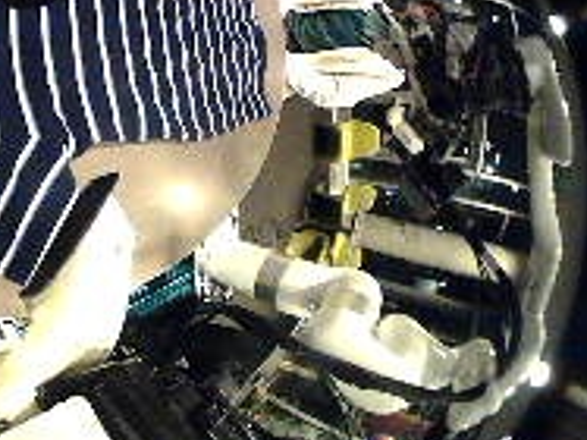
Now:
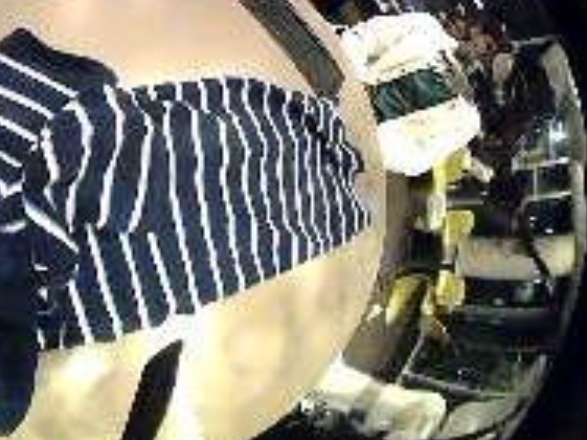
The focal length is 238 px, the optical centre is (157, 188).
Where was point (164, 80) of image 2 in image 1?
out of view
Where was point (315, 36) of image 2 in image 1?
out of view
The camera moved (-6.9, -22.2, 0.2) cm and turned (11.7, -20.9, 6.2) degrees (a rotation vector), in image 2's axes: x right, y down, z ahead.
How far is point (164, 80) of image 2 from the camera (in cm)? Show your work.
Match in image 1: out of view, so can't triangulate
Depth by eye ≈ 23.9 cm
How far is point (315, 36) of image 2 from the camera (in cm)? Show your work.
Match in image 1: out of view, so can't triangulate
Depth by eye ≈ 34.4 cm
